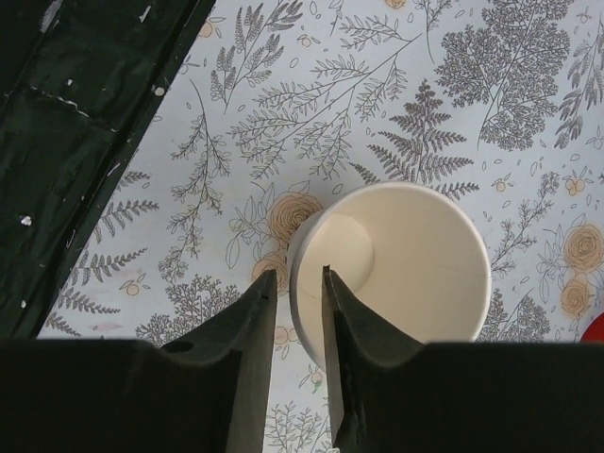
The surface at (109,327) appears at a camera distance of twenty-four centimetres.
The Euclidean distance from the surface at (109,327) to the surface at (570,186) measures thirty-six centimetres.
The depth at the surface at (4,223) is twenty-two centimetres.
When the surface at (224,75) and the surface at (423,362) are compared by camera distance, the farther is the surface at (224,75).
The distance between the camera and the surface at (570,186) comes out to twenty-nine centimetres.
